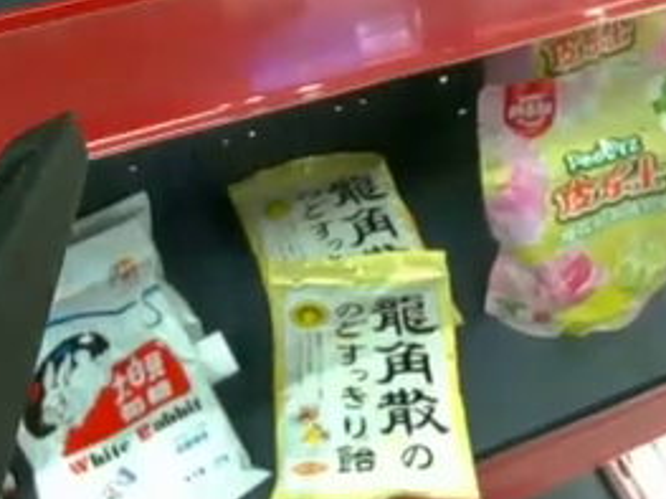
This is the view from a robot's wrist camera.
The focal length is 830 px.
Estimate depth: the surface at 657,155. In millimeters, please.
521 millimeters.
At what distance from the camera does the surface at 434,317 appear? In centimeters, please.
59.2 centimeters.
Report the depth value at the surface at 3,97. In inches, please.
8.0 inches.
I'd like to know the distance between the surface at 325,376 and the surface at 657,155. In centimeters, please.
25.8 centimeters.
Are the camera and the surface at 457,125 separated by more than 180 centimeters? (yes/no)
No.
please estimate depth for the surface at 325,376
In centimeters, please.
56.3 centimeters.
